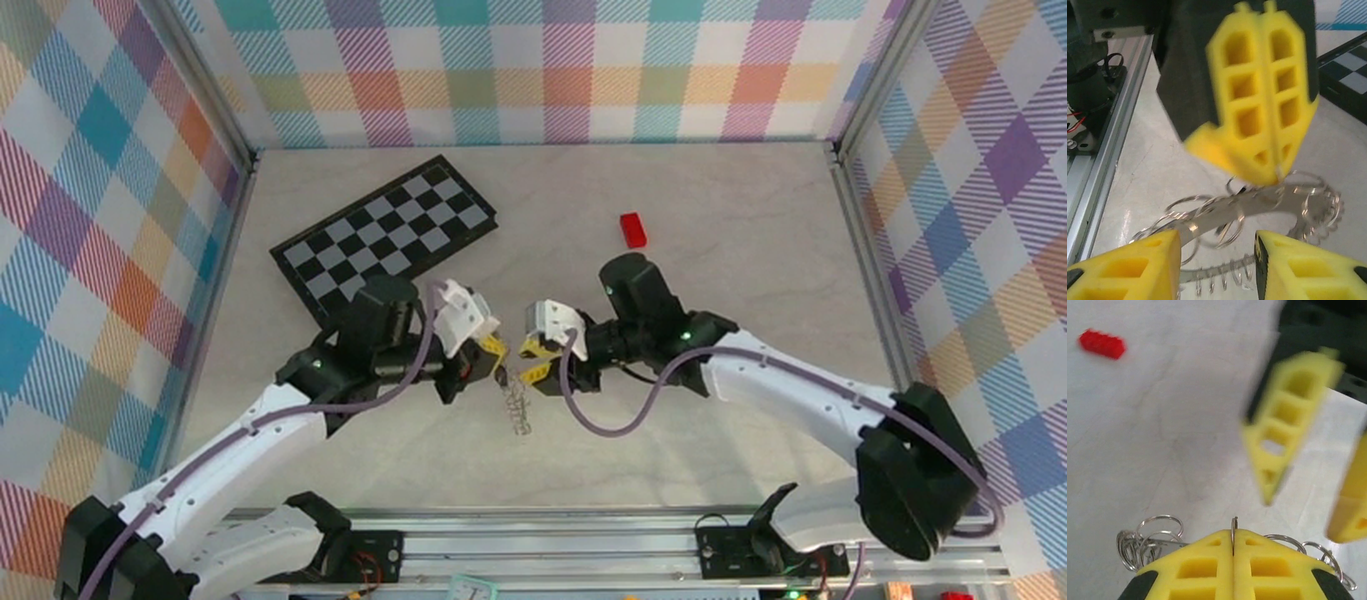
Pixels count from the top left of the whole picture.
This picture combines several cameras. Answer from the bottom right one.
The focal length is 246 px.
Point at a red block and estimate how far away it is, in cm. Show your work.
Location: (1102, 344)
Edges: (1099, 354), (1105, 333)
Apparent size = √((1105 − 1099)² + (354 − 333)²) = 22 px
Real size ≈ 3.5 cm
Distance from the camera = focal length × real size / apparent size = 246 × 3.5 / 22 = 39.1 cm
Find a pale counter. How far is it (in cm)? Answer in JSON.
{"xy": [1160, 444], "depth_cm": 32.4}
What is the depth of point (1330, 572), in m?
0.062
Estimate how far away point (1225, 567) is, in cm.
6.4
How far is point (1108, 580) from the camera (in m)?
0.236
